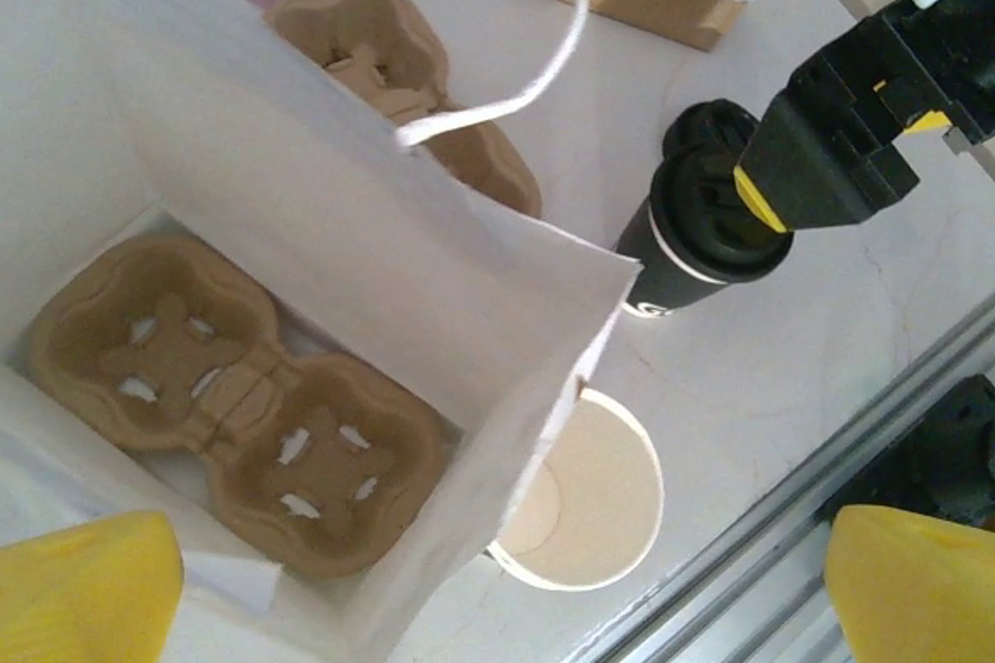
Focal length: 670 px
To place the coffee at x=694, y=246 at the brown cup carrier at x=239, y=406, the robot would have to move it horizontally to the left in the image.
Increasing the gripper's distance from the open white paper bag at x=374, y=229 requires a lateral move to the right.
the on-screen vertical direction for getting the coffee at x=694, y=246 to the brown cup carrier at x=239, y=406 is down
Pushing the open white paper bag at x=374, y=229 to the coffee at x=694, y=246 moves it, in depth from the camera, farther
